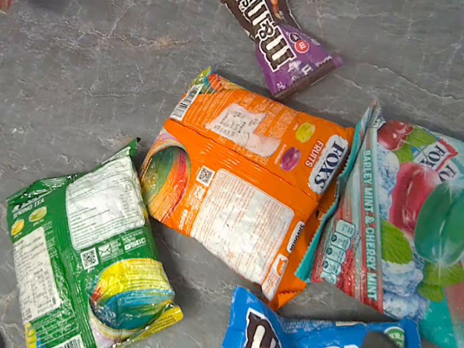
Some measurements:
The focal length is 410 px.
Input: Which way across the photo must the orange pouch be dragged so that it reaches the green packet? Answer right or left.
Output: Left.
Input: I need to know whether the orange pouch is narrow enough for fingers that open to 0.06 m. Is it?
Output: No.
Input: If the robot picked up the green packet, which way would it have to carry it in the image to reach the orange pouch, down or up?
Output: Up.
